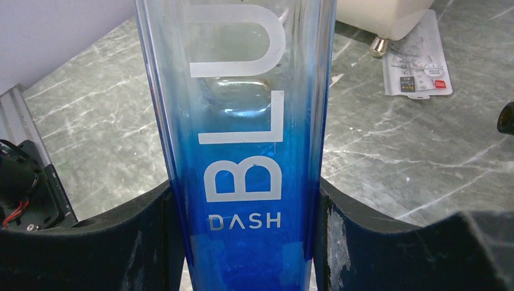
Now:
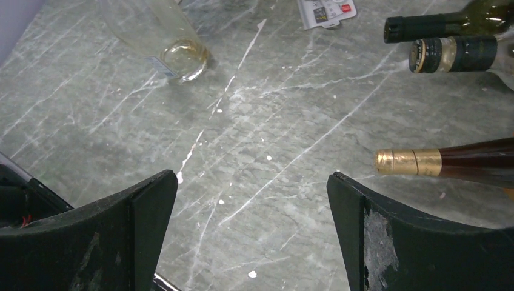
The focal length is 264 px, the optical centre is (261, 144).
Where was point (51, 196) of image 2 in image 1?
[58, 189]
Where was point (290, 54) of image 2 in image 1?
[361, 116]
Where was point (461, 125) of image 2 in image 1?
out of view
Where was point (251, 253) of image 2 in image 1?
out of view
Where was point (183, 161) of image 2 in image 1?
hidden
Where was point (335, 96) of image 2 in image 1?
[408, 179]
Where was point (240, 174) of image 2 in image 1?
hidden
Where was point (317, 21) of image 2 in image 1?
[402, 90]
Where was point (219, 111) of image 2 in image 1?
hidden
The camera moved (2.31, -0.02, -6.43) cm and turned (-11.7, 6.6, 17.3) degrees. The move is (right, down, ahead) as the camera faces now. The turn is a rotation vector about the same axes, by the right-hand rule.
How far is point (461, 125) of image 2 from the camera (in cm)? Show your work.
Same point in image 1: out of view, so can't triangulate
Depth ≈ 33.9 cm
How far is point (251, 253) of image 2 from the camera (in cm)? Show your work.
Same point in image 1: out of view, so can't triangulate
Depth ≈ 35.8 cm
